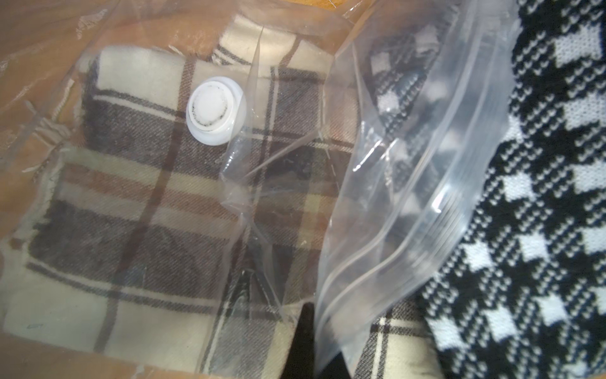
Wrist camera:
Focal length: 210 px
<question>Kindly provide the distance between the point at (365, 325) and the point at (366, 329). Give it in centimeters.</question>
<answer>1.2 cm</answer>
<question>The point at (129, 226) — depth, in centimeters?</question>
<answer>14.9 cm</answer>
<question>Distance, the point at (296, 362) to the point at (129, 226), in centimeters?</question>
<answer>15.1 cm</answer>
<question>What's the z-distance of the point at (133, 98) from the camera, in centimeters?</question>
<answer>15.5 cm</answer>
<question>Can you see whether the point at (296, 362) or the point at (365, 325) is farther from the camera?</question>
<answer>the point at (365, 325)</answer>
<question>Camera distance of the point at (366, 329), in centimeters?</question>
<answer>14.9 cm</answer>
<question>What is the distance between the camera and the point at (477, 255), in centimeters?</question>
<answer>12.1 cm</answer>
